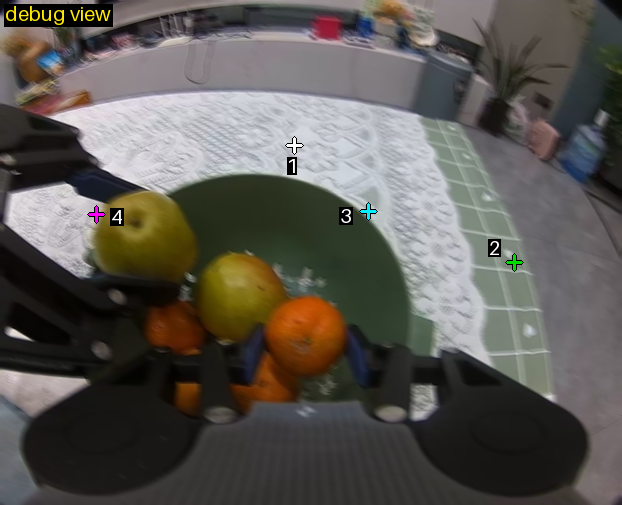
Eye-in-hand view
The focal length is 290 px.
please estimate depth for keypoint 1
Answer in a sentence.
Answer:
It's about 370 millimetres away.
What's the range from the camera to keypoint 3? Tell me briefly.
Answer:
Approximately 304 millimetres.
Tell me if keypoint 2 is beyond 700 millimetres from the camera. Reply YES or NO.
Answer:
NO
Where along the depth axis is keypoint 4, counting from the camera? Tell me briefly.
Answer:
281 millimetres, roughly.
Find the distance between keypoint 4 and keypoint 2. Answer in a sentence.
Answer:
My estimate is 504 millimetres.
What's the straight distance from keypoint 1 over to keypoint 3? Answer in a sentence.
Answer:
My estimate is 148 millimetres.
